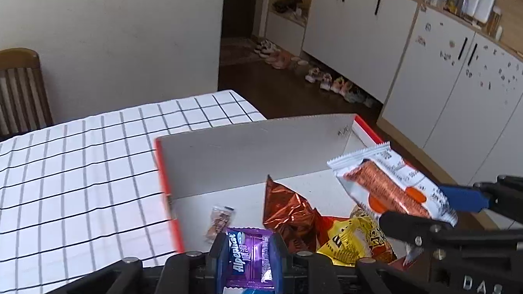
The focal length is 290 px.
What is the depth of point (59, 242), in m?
0.305
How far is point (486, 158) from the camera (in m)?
1.266
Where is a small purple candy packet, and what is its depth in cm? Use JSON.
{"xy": [248, 259], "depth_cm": 12.8}
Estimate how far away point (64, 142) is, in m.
0.437
